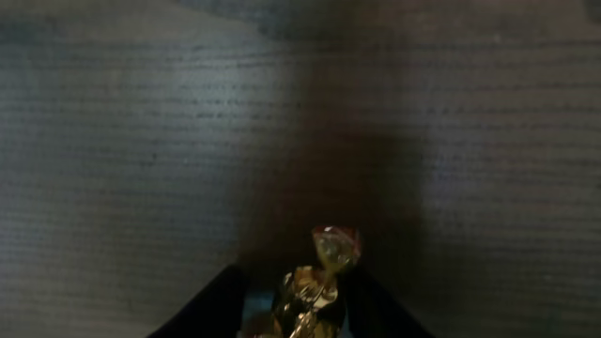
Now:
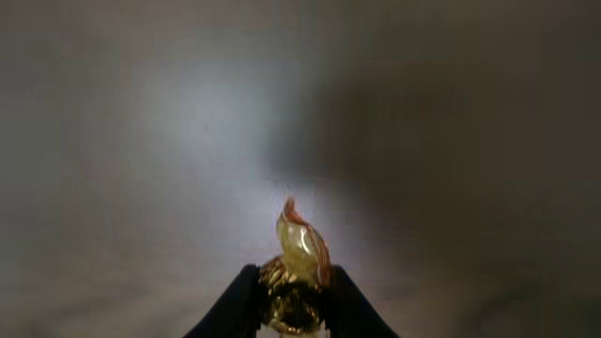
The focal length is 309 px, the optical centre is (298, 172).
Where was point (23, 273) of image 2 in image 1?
out of view
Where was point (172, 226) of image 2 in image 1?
out of view
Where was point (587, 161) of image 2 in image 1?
out of view
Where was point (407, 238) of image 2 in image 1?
out of view
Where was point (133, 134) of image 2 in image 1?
out of view
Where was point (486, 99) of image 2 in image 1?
out of view
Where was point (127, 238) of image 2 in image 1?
out of view
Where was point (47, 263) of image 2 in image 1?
out of view
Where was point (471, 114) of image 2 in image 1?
out of view
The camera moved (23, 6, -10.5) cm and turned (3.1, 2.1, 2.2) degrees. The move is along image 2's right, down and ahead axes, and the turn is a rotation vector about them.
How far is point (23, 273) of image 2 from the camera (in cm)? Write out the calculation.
Match in image 1: out of view, so can't triangulate
Depth ≈ 22.0 cm
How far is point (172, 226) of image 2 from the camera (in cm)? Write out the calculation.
Match in image 1: out of view, so can't triangulate
Depth ≈ 21.0 cm
